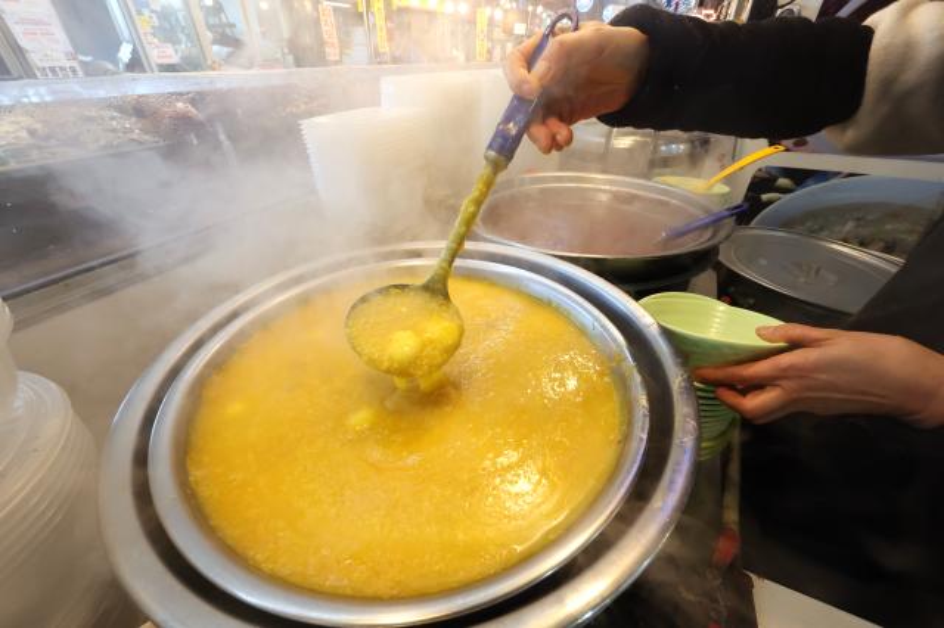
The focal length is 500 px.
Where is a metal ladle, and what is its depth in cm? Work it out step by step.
Pixel: (434, 289)
Edges: (384, 372), (573, 15)
Span in pixels = sqrt((573 - 384)^2 + (372 - 15)^2) = 404 px
Real span: about 34.7 cm
Depth = focal length * real span / span in pixels = 500 * 34.7 / 404 = 42.9 cm
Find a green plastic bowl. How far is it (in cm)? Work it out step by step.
Pixel: (711, 329)
Edges: (639, 302), (785, 350)
Span in pixels = sqrt((785 - 639)^2 + (350 - 302)^2) = 154 px
Real span: about 14.0 cm
Depth = focal length * real span / span in pixels = 500 * 14.0 / 154 = 45.5 cm
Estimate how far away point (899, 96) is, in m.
0.533
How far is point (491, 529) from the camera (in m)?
0.320
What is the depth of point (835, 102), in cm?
57.8
